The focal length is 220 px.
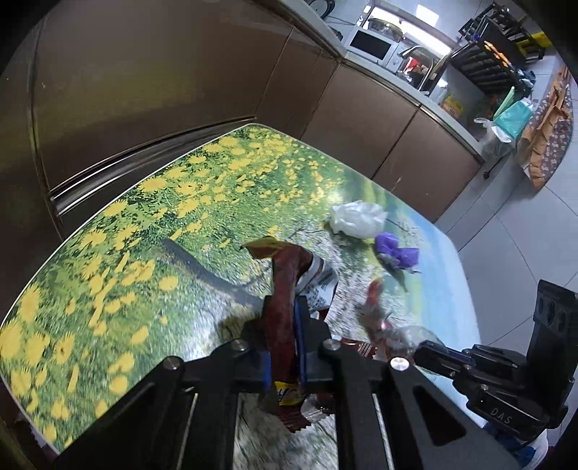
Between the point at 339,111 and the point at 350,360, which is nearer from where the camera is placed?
the point at 350,360

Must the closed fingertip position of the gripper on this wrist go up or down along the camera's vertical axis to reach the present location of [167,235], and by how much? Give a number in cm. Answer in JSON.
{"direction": "up", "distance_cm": 4.2}

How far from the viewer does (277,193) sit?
292 mm

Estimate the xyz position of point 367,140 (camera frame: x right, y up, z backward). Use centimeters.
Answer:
(42.1, 53.2, -100.9)

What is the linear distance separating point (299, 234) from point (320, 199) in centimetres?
9.6

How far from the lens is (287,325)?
9.4 cm

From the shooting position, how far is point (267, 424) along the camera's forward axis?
0.115m

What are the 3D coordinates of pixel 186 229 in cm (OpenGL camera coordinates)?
(-9.6, 1.3, -19.8)

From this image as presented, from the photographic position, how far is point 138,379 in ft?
0.334

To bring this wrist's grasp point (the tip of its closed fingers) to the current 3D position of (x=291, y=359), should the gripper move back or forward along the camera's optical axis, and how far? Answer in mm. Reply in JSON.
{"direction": "back", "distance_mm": 45}

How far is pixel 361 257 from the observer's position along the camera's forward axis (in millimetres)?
271

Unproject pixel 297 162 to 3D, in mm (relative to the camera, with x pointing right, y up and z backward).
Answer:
(21, 143, -378)

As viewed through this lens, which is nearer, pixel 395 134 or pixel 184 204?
pixel 184 204

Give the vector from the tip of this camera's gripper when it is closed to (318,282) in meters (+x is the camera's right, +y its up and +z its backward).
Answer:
(0.021, 0.008, -0.014)

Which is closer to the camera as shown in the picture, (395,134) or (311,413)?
(311,413)

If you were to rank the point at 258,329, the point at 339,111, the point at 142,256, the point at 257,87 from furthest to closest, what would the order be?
the point at 339,111, the point at 257,87, the point at 142,256, the point at 258,329

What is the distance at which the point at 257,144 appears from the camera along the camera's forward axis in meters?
0.372

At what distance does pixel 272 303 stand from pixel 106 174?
1.114 ft

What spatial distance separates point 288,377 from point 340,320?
124mm

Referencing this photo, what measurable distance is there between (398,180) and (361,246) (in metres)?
0.981

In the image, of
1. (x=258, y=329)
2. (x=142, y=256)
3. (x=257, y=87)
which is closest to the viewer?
(x=258, y=329)

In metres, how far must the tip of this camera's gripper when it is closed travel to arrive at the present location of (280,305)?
0.031

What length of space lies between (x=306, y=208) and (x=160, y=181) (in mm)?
191

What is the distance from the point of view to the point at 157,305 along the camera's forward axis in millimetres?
142

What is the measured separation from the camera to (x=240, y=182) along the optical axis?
0.912ft

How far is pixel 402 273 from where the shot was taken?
0.283 metres

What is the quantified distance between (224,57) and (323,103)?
32.79 inches
